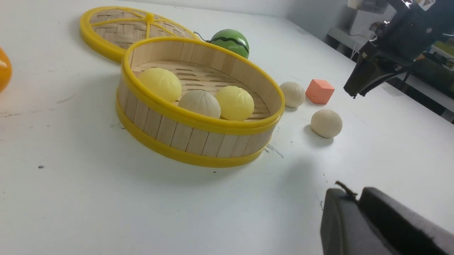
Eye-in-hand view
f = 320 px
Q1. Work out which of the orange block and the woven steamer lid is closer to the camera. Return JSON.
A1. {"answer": "woven steamer lid"}

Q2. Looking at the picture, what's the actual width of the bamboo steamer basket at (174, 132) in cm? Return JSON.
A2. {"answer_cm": 19.4}

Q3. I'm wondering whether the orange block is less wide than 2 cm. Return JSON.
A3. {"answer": false}

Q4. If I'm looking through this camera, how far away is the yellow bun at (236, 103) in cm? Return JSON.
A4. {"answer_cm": 41.0}

